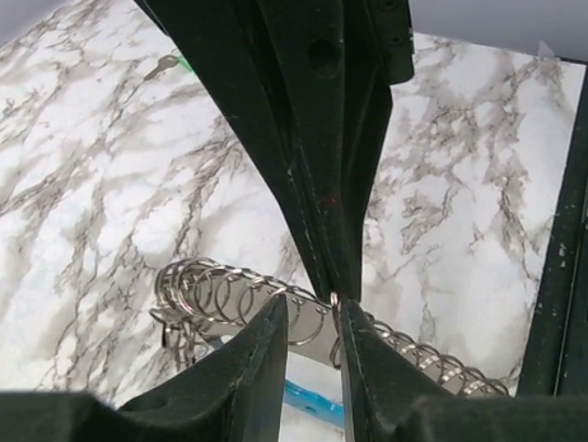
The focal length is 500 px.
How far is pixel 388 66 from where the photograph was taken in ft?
0.57

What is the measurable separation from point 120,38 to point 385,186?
0.43 metres

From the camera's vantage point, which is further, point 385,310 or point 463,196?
point 463,196

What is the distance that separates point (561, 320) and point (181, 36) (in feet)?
1.21

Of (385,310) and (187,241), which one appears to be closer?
(385,310)

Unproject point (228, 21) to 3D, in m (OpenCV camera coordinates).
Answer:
(-0.015, -0.046, 0.120)

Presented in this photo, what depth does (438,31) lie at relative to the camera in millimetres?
676

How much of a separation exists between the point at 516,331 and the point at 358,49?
11.67 inches

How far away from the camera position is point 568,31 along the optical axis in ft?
1.98

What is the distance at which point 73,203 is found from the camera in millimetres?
505

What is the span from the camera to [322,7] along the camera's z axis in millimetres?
116

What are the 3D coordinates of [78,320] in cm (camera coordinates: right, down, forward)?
(-17.7, 8.2, 42.0)

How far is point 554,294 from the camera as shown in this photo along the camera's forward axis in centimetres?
39.1

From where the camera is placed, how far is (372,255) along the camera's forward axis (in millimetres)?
430

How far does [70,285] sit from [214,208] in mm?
142

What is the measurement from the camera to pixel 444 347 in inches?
14.56

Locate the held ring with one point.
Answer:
(210,294)

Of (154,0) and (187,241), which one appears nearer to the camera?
(154,0)
